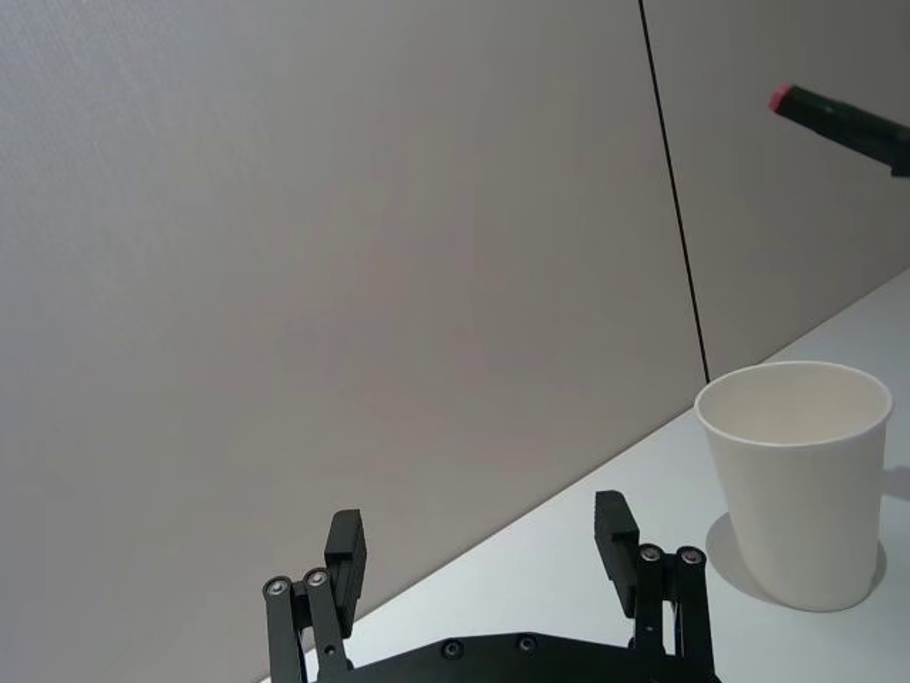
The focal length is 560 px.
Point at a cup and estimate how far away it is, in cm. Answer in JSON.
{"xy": [794, 430], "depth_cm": 31.6}
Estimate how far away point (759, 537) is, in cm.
29.3
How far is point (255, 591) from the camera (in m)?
0.353
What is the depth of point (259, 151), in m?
0.320
